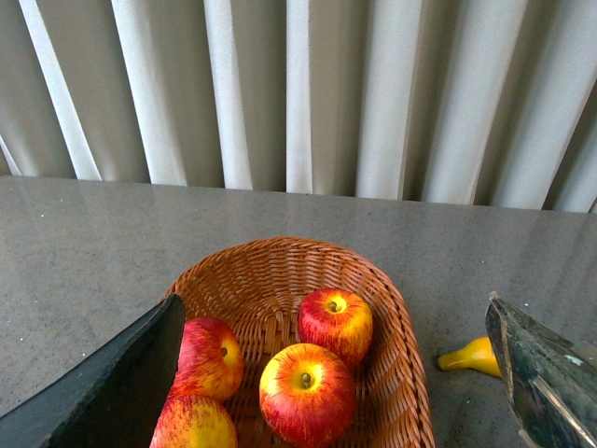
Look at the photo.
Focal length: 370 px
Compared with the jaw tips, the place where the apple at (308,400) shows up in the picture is lower.
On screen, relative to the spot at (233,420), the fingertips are higher.
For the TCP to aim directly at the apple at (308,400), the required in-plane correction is 0 centimetres left and 16 centimetres down.
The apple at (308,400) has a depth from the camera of 26 centimetres.
